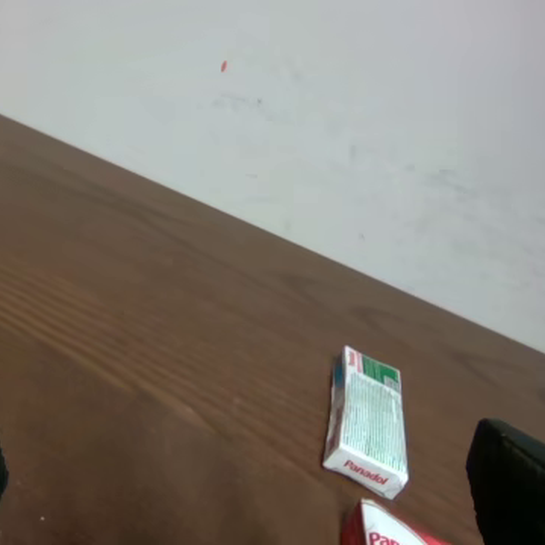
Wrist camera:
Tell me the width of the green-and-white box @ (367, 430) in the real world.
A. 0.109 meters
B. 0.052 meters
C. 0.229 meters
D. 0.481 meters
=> B.
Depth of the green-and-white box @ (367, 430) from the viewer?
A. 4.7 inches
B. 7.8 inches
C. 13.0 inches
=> C.
